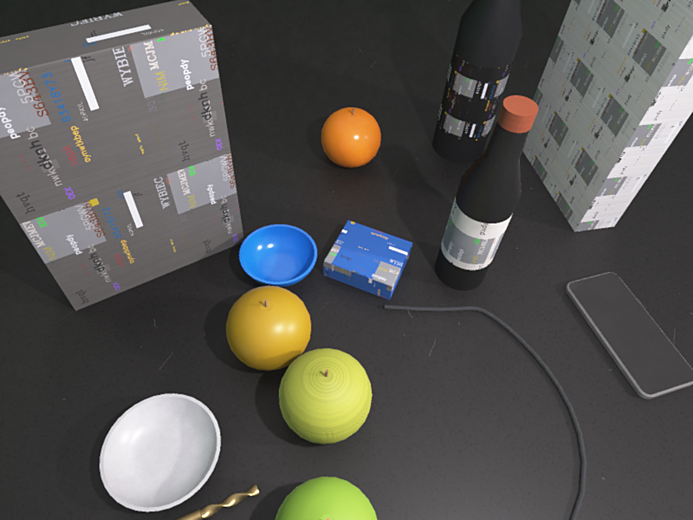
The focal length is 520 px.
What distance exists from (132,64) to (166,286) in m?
0.257

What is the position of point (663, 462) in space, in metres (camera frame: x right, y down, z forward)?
(0.301, 0.192, 0.489)

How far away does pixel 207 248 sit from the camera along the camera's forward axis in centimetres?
60.1

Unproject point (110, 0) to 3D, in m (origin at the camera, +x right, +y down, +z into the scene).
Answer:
(-0.450, -0.494, 0.983)

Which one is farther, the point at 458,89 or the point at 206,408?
the point at 458,89

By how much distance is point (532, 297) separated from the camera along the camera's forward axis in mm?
601

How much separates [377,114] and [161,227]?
407 mm

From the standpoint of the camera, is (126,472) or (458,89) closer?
(126,472)

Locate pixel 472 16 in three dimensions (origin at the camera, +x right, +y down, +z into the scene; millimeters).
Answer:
(147, -284, 602)

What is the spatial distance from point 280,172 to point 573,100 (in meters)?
0.386

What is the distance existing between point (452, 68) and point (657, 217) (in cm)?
34.1

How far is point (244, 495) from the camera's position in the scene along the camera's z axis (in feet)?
1.454

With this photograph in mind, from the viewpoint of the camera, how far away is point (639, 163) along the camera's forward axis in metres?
0.589

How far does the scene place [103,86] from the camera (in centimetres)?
40.5

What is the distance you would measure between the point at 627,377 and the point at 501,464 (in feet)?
0.572

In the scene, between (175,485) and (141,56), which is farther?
(175,485)

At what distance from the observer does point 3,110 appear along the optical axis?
14.85 inches

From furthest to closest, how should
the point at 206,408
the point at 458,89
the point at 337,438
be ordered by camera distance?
1. the point at 458,89
2. the point at 206,408
3. the point at 337,438

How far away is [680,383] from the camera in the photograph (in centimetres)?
53.3

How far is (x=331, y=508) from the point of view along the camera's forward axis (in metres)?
0.379

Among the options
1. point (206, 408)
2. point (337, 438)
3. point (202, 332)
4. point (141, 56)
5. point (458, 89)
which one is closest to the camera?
point (141, 56)

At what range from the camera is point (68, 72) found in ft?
1.259

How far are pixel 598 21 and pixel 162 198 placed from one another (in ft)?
1.680
